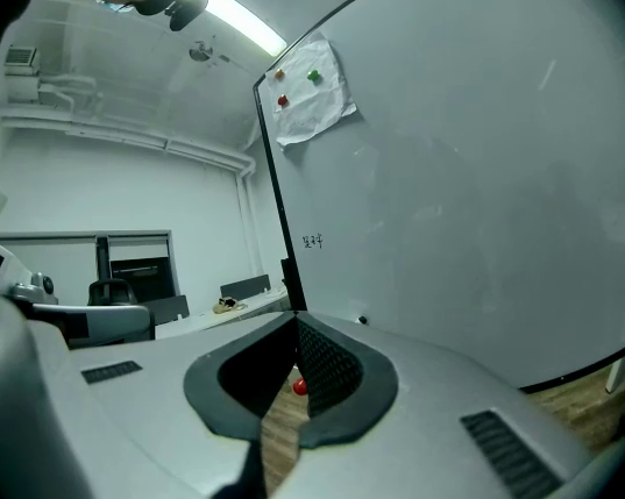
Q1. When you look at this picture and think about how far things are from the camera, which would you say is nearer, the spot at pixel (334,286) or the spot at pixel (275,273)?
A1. the spot at pixel (334,286)

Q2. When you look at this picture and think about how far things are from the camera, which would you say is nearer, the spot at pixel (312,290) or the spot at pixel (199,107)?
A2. the spot at pixel (312,290)

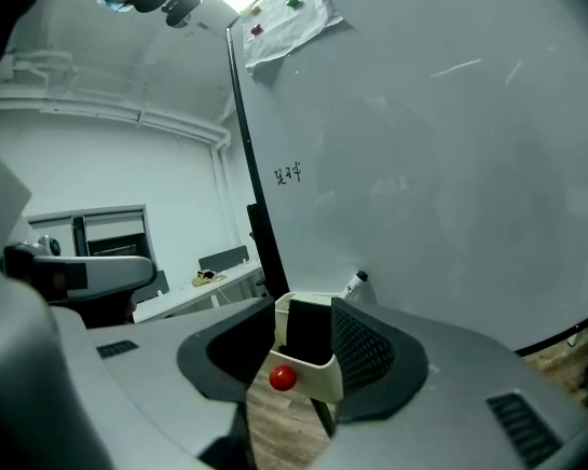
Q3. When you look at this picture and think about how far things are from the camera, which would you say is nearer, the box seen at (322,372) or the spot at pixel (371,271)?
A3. the box seen at (322,372)

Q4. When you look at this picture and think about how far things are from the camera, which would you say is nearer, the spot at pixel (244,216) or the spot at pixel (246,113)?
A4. the spot at pixel (246,113)

